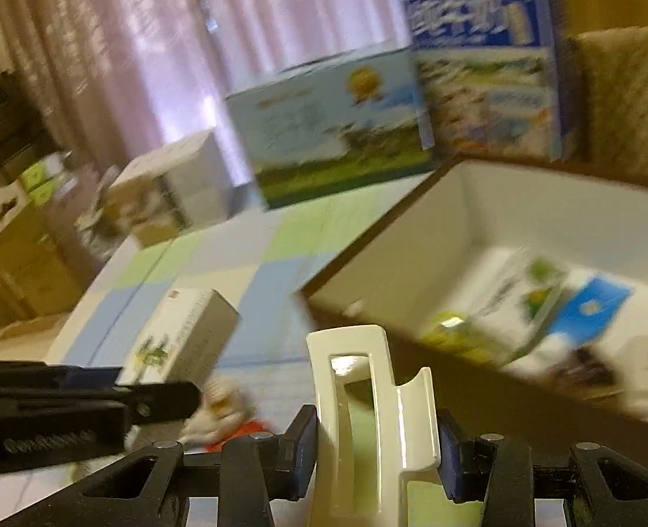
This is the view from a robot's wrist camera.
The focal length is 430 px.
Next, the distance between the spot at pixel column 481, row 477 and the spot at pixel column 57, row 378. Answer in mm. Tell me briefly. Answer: Just about 210 millimetres.
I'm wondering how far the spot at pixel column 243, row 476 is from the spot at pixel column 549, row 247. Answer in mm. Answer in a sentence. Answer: It's about 423 millimetres.
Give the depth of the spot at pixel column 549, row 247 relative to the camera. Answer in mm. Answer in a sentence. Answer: It's roughly 414 millimetres from the lens.
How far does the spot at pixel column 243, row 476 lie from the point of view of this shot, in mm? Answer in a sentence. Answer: The depth is 77 millimetres.
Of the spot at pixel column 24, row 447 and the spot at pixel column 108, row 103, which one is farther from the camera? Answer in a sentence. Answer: The farther one is the spot at pixel column 108, row 103.
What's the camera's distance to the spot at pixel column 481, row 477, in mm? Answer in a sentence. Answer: It's roughly 86 millimetres from the lens.
